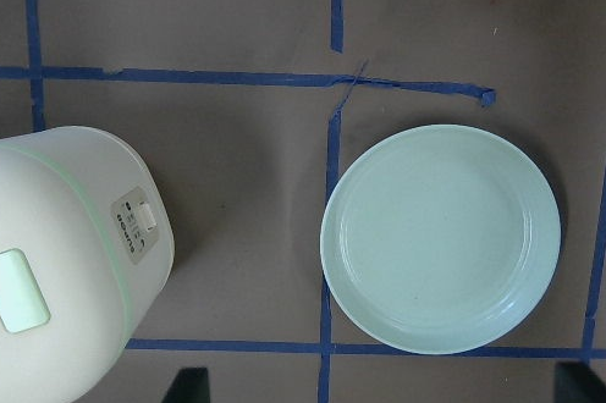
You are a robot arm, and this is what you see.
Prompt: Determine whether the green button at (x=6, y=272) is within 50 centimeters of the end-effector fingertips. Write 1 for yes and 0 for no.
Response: 1

